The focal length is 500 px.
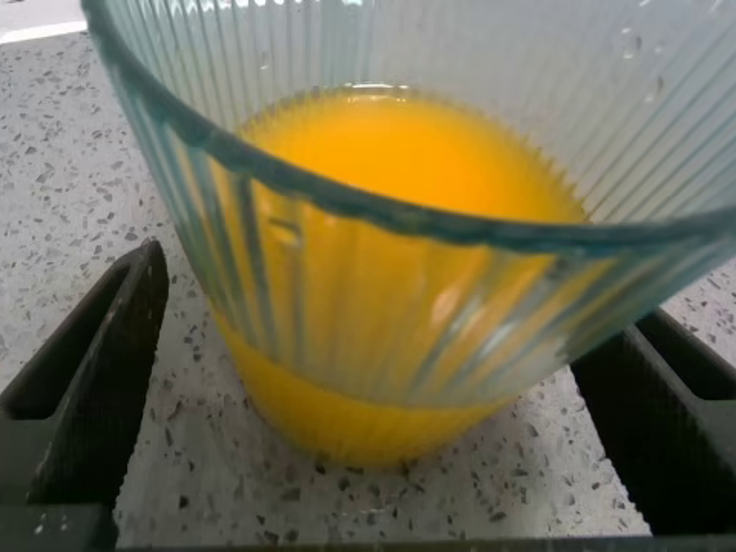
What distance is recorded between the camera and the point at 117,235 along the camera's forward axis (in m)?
0.157

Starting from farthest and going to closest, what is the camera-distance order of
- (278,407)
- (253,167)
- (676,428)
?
(278,407) > (676,428) > (253,167)

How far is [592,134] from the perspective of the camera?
4.06 inches

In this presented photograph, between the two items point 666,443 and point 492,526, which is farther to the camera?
point 492,526

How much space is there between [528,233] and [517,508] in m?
0.113

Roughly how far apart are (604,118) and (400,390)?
7.0cm

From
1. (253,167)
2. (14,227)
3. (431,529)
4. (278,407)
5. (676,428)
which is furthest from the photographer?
(14,227)

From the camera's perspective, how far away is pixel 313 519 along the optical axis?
0.121m

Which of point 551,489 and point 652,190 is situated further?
point 551,489

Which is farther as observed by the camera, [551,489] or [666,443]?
[551,489]

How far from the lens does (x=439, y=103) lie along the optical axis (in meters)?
0.122

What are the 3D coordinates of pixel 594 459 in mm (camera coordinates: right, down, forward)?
(60, 49, 140)

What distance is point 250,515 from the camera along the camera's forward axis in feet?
0.390

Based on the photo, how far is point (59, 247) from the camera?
151 mm

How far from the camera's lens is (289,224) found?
0.041 metres

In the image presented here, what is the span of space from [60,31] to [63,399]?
0.698 feet

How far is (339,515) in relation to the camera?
122 mm

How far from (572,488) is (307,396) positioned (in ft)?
0.294

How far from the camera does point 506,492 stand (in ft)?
0.430

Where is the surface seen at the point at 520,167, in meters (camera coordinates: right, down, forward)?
(0.033, -0.024, 0.114)

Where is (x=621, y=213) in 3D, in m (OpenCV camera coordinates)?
(0.047, -0.012, 0.098)

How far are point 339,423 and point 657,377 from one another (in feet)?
0.173

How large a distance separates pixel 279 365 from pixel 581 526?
0.100 metres
